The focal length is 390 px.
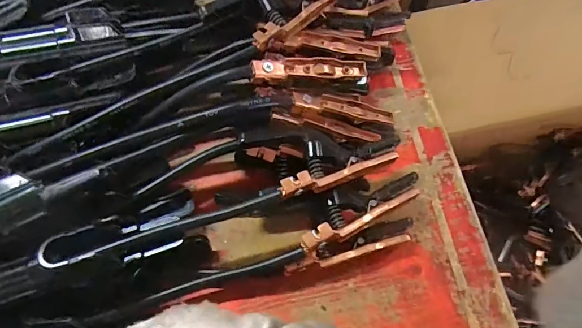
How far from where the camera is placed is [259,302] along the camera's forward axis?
286 millimetres

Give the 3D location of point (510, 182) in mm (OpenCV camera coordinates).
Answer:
(307, 26, 543)

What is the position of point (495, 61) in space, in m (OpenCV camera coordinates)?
(0.247, -0.124, 0.470)

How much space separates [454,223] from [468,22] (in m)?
0.30

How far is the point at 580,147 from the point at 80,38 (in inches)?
24.54

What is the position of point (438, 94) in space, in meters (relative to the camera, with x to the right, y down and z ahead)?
(0.181, -0.085, 0.478)

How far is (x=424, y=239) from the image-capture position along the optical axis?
0.30m

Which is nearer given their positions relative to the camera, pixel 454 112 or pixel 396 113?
pixel 396 113

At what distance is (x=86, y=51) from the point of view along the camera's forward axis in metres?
0.30

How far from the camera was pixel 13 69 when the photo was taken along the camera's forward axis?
0.942ft

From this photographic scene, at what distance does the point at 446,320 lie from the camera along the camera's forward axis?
27.9cm

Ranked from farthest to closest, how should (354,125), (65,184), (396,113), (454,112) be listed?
1. (454,112)
2. (396,113)
3. (354,125)
4. (65,184)

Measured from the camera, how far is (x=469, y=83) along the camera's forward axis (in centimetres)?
47.0

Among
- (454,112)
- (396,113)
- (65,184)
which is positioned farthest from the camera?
(454,112)

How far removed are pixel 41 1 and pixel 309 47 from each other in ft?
0.78

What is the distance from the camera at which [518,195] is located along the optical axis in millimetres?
534

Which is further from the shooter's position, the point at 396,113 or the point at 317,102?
the point at 396,113

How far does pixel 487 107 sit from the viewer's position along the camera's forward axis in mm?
474

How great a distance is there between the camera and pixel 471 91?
468mm

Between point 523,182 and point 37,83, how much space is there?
22.62 inches

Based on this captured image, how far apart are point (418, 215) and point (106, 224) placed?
23.2cm

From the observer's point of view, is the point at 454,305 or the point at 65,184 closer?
the point at 65,184

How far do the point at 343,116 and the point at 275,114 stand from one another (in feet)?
0.20
